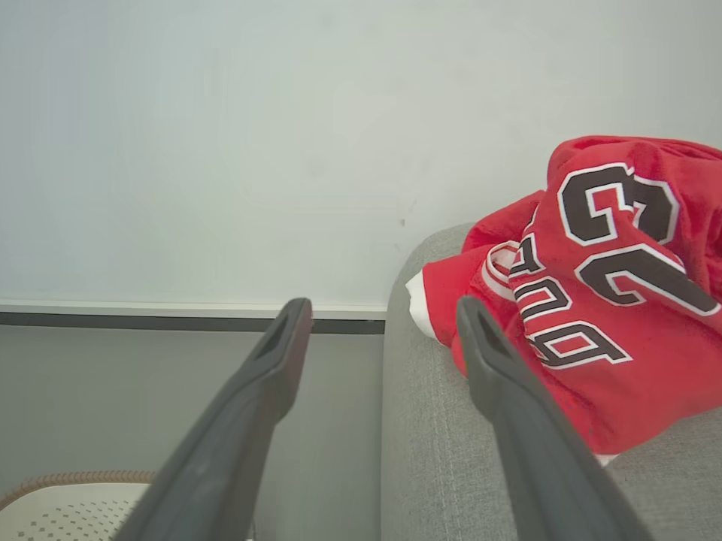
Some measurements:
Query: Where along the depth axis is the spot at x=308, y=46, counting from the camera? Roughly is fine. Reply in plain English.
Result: About 454 millimetres from the camera.
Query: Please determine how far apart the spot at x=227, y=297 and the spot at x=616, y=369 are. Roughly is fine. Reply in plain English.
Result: Estimated: 642 millimetres.
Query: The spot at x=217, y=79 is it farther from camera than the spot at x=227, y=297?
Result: no
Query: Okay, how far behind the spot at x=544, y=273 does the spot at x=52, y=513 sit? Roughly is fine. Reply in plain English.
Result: 201 millimetres behind.
